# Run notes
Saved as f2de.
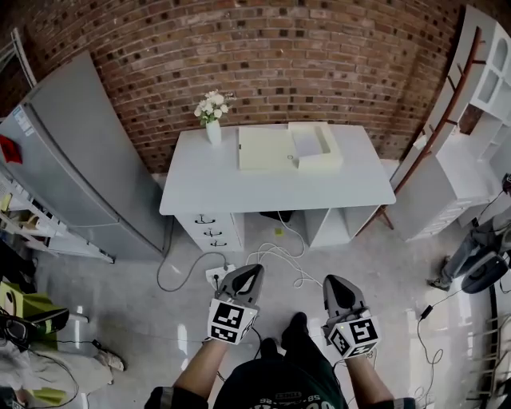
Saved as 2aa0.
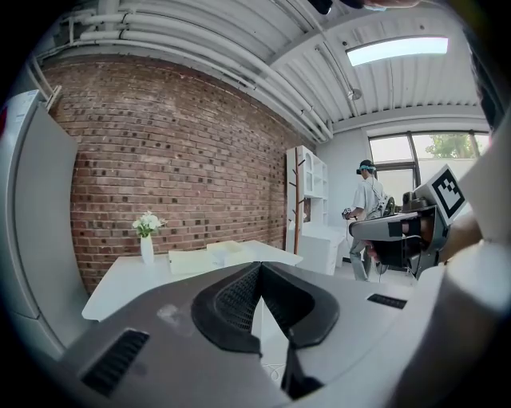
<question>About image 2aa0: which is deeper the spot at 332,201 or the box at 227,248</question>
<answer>My answer is the spot at 332,201.</answer>
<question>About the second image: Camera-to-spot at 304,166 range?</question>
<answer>It's about 141.8 centimeters away.</answer>
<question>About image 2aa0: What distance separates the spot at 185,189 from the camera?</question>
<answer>It's roughly 84.7 centimeters from the lens.</answer>
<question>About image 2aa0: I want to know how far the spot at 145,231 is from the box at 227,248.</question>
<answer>~61.9 centimeters</answer>
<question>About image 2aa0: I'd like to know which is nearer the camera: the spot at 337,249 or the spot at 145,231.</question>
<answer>Should be the spot at 145,231.</answer>
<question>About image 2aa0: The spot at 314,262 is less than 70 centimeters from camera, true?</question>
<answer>no</answer>
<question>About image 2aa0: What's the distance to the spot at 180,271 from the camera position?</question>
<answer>The camera is 55.3 centimeters from the spot at 180,271.</answer>
